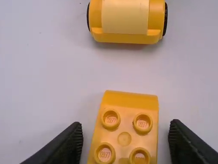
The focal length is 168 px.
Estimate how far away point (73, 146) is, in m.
0.08
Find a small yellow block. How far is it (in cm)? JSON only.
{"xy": [124, 139], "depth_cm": 7.9}
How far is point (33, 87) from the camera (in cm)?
12.0
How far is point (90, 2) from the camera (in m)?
0.12
